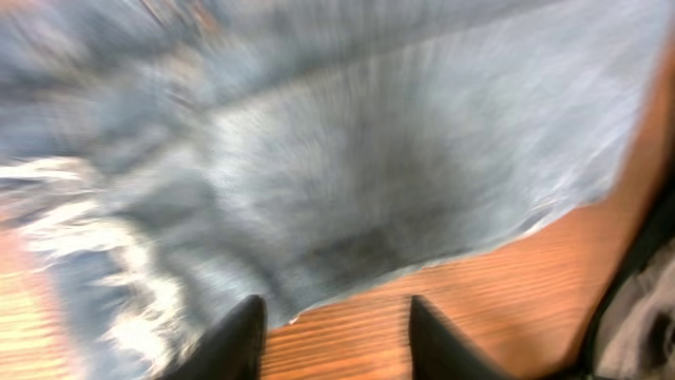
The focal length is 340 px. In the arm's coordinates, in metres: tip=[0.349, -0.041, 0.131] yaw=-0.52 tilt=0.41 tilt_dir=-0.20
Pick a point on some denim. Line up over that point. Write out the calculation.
Denim: at (282, 149)
Spot straight below the gripper: (253, 176)
Error right in the picture ~ 0.020 m
Error up in the picture ~ 0.016 m
Picture right, in the arm's axes = (cos(yaw), sin(yaw)) = (cos(-0.52), sin(-0.52)) = (0.868, -0.497)
Picture up, in the arm's axes = (-sin(yaw), cos(yaw)) = (0.497, 0.868)
Move = error right * picture right + error up * picture up = 0.020 * (0.868, -0.497) + 0.016 * (0.497, 0.868) = (0.025, 0.004) m
Target = tip + move = (0.349, -0.041) + (0.025, 0.004) = (0.374, -0.037) m
Length of the move = sqrt(0.025**2 + 0.004**2) = 0.025 m
Lined up before the move (within 0.02 m)? 0.025 >= 0.02, so no
